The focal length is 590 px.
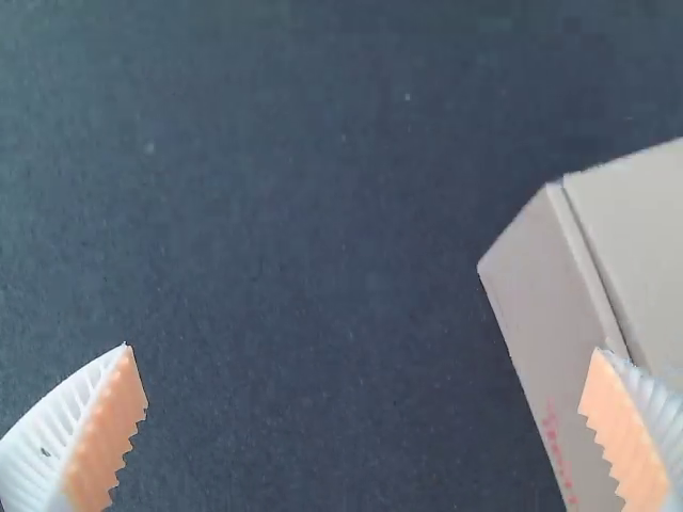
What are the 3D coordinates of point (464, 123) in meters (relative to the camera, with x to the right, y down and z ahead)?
(0.048, -0.071, 0.283)

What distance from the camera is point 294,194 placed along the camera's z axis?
265 millimetres

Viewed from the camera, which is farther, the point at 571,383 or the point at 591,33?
the point at 591,33

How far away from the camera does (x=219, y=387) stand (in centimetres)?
24.0

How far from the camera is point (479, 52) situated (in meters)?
0.295

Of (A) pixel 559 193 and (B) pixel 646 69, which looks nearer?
(A) pixel 559 193

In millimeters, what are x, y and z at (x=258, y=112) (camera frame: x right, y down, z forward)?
(-53, -74, 272)

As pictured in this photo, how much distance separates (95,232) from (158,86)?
0.266 ft

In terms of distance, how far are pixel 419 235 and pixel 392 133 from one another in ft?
0.170

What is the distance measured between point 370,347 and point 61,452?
17.5cm

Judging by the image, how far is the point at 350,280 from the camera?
0.258 meters

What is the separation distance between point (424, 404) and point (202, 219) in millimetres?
128

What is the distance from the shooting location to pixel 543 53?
0.300m

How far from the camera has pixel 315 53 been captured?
28.3cm

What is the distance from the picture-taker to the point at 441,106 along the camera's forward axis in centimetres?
28.4

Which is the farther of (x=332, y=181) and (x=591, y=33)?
(x=591, y=33)

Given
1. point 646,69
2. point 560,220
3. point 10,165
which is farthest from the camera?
point 646,69

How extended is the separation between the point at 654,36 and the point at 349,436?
0.311 meters

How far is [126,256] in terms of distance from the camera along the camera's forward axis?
249 millimetres

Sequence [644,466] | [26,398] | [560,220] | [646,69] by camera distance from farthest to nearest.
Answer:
1. [646,69]
2. [26,398]
3. [560,220]
4. [644,466]

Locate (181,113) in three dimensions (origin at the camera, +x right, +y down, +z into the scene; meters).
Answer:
(-0.091, -0.075, 0.268)

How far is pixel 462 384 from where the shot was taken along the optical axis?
0.252 metres

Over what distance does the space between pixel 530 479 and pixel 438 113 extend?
0.595ft
